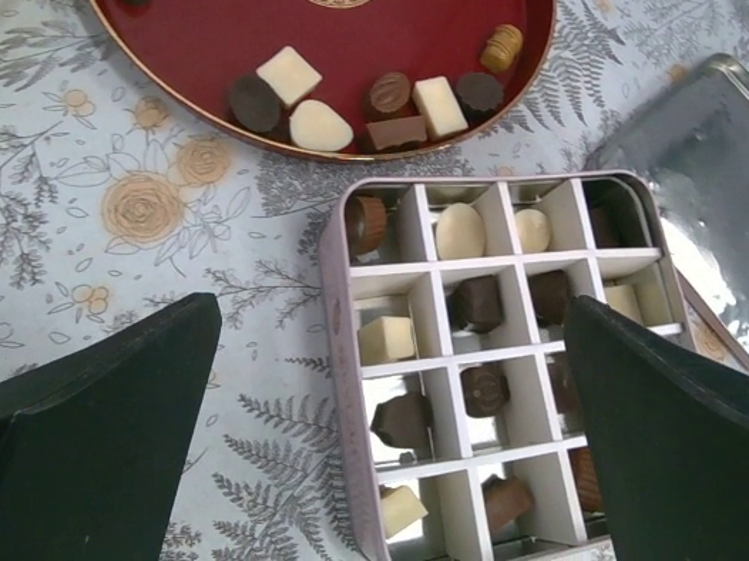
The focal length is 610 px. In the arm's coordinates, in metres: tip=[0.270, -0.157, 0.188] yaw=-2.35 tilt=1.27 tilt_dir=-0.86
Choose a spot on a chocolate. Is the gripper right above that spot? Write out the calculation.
Chocolate: pixel (483, 379)
Going straight down, the gripper lands at: (298, 389)
Gap right in the image ≈ 0.090 m
Gap up in the image ≈ 0.006 m
Image right, in the arm's axes = (cos(yaw), sin(yaw)) = (cos(-2.35), sin(-2.35)) = (-0.703, -0.711)
Image up, in the arm's axes = (-sin(yaw), cos(yaw)) = (0.711, -0.703)
Move = gap right * image right + gap up * image up = 0.090 * (-0.703, -0.711) + 0.006 * (0.711, -0.703) = (-0.059, -0.068) m
New position = tip + move = (0.270, -0.157) + (-0.059, -0.068) = (0.211, -0.225) m
Distance to move = sqrt((-0.059)^2 + (-0.068)^2) = 0.090 m
Lined up (within 0.02 m)? 0.090 >= 0.02, so no
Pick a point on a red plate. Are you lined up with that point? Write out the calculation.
Red plate: pixel (412, 4)
Going straight down, the gripper lands at: (298, 389)
Gap right in the image ≈ 0.056 m
Gap up in the image ≈ 0.248 m
Image right, in the arm's axes = (cos(yaw), sin(yaw)) = (cos(-2.35), sin(-2.35)) = (-0.703, -0.711)
Image up, in the arm's axes = (-sin(yaw), cos(yaw)) = (0.711, -0.703)
Move = gap right * image right + gap up * image up = 0.056 * (-0.703, -0.711) + 0.248 * (0.711, -0.703) = (0.137, -0.214) m
New position = tip + move = (0.270, -0.157) + (0.137, -0.214) = (0.407, -0.371) m
Distance to move = sqrt(0.137^2 + (-0.214)^2) = 0.254 m
Lined up (within 0.02 m)? 0.254 >= 0.02, so no
